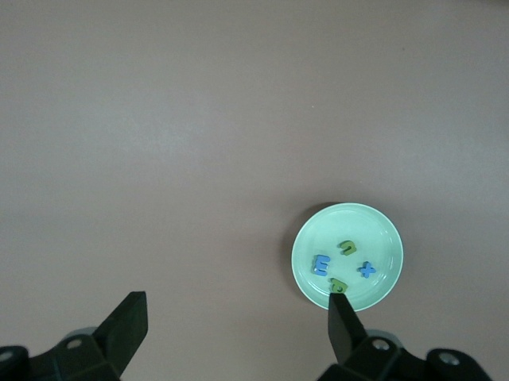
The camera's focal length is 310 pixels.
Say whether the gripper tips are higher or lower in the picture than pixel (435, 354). Higher.
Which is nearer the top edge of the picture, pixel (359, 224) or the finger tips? Pixel (359, 224).
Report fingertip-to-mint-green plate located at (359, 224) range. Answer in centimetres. Approximately 44.2 cm.
